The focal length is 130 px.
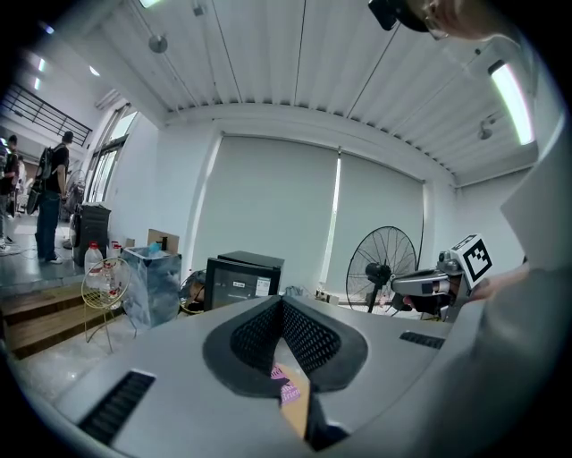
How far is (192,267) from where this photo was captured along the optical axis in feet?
5.148

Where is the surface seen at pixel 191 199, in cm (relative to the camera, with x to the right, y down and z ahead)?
(-109.5, -35.8, 141.9)

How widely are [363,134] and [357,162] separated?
1.302 feet

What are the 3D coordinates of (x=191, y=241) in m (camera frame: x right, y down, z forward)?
(-1.158, 0.155, 1.517)

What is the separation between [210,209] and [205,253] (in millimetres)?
569

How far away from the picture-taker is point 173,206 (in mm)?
1407

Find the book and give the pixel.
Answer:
(287, 388)

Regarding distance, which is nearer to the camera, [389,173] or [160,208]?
[160,208]

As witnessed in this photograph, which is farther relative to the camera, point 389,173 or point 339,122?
point 389,173

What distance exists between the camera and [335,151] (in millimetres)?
1682

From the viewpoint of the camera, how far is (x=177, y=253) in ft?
4.359

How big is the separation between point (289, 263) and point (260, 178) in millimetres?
1129

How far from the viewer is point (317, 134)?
154.7cm

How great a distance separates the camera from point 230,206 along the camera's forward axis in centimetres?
162.0

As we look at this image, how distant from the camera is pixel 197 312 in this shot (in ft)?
3.004

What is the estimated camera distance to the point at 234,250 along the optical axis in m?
1.605

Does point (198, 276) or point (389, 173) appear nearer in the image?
point (198, 276)

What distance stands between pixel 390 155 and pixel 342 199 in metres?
1.075
